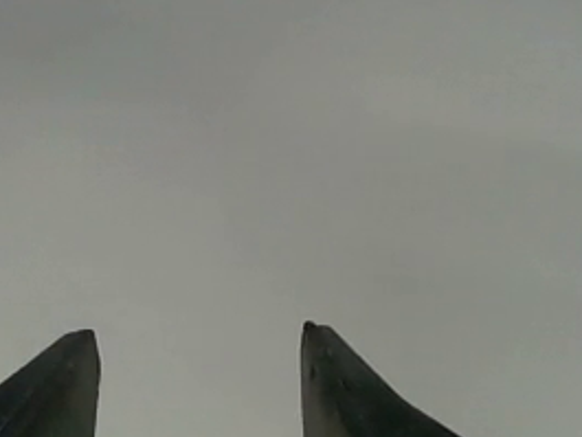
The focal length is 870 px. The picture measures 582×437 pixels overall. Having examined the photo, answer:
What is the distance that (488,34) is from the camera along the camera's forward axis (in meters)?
0.46

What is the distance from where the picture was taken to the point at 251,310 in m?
0.42

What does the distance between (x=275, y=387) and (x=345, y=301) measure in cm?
5.1

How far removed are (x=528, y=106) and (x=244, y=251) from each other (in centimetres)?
15.5

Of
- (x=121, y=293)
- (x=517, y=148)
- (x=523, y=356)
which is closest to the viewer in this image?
(x=523, y=356)

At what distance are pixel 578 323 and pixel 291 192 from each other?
158 millimetres

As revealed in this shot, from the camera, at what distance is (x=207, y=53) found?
20.84 inches

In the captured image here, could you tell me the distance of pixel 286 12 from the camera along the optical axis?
52.3cm

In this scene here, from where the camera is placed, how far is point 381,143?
447 mm

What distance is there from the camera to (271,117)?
19.02 inches

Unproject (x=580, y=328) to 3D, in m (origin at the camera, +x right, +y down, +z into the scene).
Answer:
(0.117, 0.045, 0.361)

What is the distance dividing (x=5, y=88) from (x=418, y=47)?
0.29 m

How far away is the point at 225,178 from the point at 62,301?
111 mm

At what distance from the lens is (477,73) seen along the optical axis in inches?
17.68

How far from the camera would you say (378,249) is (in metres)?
0.41

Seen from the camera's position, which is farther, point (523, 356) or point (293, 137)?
point (293, 137)

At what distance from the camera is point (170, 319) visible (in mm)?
435

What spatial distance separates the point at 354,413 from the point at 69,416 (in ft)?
0.13

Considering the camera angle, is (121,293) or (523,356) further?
(121,293)

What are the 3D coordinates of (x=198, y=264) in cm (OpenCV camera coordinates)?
(-4.8, 2.4, 44.8)

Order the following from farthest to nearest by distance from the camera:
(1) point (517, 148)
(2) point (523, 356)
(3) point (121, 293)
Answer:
(3) point (121, 293)
(1) point (517, 148)
(2) point (523, 356)

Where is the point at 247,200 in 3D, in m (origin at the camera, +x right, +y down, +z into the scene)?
(-0.024, -0.009, 0.457)
